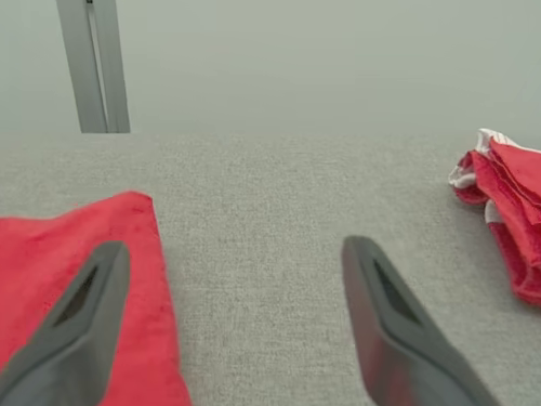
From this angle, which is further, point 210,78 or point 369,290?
point 210,78

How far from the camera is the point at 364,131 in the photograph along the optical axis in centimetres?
79.4

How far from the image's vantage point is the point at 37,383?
0.071 m

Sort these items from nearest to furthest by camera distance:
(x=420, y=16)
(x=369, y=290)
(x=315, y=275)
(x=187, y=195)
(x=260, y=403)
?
(x=369, y=290) → (x=260, y=403) → (x=315, y=275) → (x=187, y=195) → (x=420, y=16)

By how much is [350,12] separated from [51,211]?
51.0 cm

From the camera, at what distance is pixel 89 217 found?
26.5 centimetres

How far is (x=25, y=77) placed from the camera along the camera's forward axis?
734 mm

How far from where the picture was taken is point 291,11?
2.313 feet

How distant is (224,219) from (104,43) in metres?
0.483

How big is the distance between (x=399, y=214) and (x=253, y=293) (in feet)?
0.411

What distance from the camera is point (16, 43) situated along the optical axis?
2.327ft

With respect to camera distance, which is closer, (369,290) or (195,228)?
(369,290)

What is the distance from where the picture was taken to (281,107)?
77.3cm

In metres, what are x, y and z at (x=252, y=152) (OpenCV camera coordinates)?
(-0.015, -0.042, 0.441)

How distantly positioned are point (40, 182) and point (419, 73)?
1.810 ft

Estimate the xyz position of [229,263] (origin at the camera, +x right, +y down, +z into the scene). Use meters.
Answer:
(-0.023, 0.035, 0.304)

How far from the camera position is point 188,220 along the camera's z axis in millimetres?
339

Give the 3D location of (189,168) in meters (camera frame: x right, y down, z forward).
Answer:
(-0.061, -0.026, 0.406)

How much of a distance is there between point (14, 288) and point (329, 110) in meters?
0.602

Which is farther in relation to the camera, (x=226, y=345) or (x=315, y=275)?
(x=315, y=275)

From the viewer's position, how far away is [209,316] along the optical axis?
0.267m

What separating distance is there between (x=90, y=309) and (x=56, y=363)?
0.040 ft

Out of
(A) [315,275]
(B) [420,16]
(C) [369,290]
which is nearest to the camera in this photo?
(C) [369,290]
